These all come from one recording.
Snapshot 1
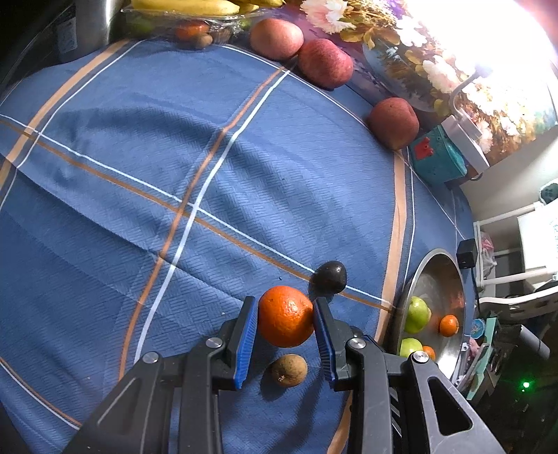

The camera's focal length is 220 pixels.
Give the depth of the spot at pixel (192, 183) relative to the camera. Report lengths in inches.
5.6 inches
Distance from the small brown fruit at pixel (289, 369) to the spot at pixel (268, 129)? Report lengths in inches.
8.0 inches
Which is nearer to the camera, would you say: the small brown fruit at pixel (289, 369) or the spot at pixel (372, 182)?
The small brown fruit at pixel (289, 369)
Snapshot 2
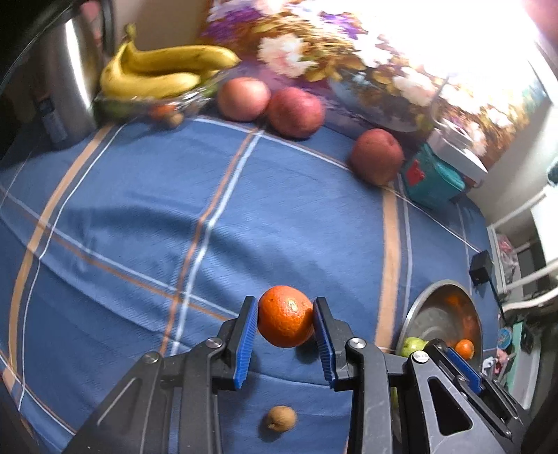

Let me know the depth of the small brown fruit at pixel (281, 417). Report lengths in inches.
5.3 inches
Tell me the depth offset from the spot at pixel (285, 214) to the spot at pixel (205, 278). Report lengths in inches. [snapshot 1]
-1.4 inches
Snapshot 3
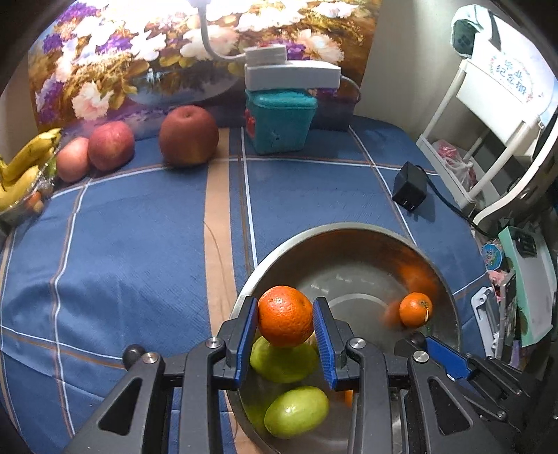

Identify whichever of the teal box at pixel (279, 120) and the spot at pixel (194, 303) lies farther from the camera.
The teal box at pixel (279, 120)
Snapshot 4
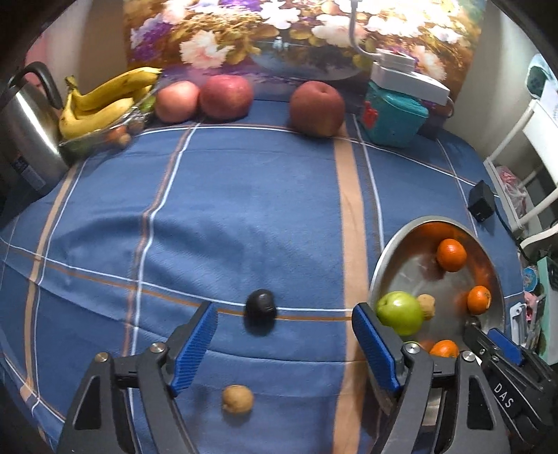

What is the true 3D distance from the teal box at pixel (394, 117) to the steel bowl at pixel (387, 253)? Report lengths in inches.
7.7 inches
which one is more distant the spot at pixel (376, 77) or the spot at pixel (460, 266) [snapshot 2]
The spot at pixel (460, 266)
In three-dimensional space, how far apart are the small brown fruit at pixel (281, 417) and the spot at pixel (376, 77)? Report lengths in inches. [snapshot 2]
16.6 inches
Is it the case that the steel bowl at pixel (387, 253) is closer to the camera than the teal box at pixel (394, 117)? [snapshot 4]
Yes
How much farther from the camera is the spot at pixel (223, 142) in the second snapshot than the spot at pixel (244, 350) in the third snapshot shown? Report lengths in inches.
6.3 inches
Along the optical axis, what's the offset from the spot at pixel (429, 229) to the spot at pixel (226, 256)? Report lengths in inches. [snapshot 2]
-3.8 inches
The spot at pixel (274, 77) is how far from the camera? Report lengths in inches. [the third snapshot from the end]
10.0 inches
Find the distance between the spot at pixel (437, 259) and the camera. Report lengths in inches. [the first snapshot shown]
9.4 inches
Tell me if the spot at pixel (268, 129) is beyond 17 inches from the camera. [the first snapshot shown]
No
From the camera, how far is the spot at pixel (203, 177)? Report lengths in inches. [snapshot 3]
9.1 inches
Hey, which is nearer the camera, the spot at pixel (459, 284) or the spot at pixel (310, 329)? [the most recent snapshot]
The spot at pixel (310, 329)
